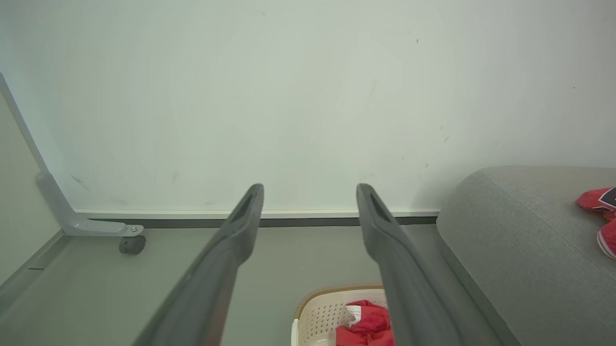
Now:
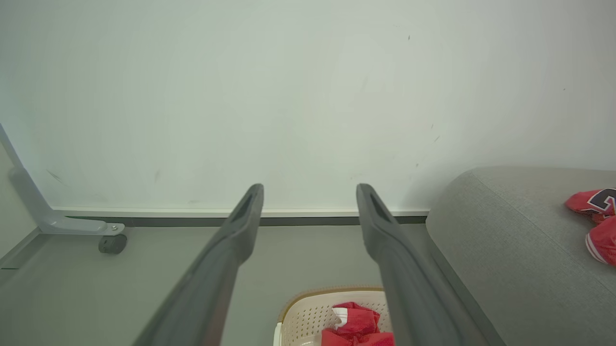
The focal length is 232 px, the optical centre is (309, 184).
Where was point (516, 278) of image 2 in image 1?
[528, 275]
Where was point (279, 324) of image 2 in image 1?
[296, 320]
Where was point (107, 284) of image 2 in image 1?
[128, 283]
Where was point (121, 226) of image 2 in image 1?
[140, 227]
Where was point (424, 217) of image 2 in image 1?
[435, 217]
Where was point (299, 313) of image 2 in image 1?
[313, 311]
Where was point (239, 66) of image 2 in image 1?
[253, 73]
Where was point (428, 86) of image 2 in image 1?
[436, 87]
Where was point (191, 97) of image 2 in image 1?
[207, 103]
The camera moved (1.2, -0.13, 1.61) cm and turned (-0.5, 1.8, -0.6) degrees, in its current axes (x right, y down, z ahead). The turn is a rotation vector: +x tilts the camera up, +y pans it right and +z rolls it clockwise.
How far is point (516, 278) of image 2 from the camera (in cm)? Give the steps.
Match in image 1: (528, 275)
Lens distortion: too large to triangulate
Depth ~ 43.0 cm
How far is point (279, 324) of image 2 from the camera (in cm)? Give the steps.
Match in image 1: (296, 320)
Lens distortion: small
Corrected for the turn = (296, 320) rotated by (0.5, -1.8, 0.6) degrees = (287, 317)
Disparity in x = 287 - 279 = 8 px, too small to triangulate
Depth ~ 38.9 cm
